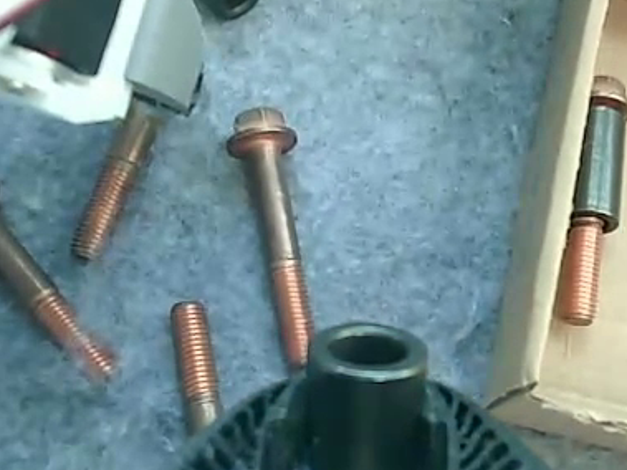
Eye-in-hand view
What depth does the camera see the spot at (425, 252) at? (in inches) 8.6 in
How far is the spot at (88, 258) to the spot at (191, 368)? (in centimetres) 4.4 cm
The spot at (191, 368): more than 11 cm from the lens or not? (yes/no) Yes
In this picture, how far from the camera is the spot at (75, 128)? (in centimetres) 23.7 cm
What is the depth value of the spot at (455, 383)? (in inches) 8.0 in
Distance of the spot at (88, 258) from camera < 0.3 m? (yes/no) Yes
